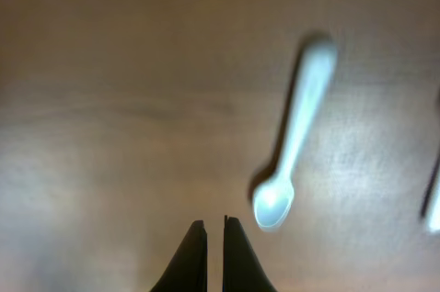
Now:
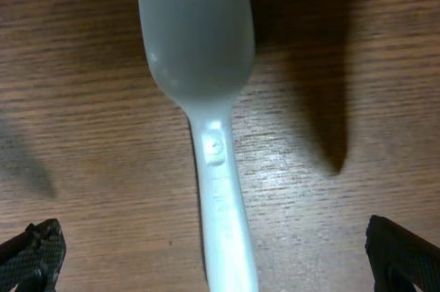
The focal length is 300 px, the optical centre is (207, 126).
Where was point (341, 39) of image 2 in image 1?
out of view
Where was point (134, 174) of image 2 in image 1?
[414, 151]
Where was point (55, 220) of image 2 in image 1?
on the gripper
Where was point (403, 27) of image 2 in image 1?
out of view
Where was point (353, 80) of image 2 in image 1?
out of view
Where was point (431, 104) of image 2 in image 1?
out of view
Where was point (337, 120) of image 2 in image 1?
out of view
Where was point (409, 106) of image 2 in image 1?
out of view
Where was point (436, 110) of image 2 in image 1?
out of view
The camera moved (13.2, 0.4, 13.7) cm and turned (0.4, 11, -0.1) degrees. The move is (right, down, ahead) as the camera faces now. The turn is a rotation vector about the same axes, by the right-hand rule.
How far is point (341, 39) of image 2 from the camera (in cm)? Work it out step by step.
Same point in image 1: out of view, so can't triangulate
Depth ≈ 8.3 cm
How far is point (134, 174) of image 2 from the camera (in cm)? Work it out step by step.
Same point in image 1: (414, 151)
Lens distortion: small
Corrected for the turn = (414, 151) rotated by (-0.4, -11, 0.1) degrees = (338, 151)
Parallax in x = 338 − 134 = 204 px
Pixels from centre = 338 − 207 = 131 px
Depth = (focal length × move right − pixels from centre × move ahead) / parallax = (300 × 13.2 − 131 × 13.7) / 204 = (3960 − 1794.7) / 204 = 2165.3 / 204 = 10.6 cm
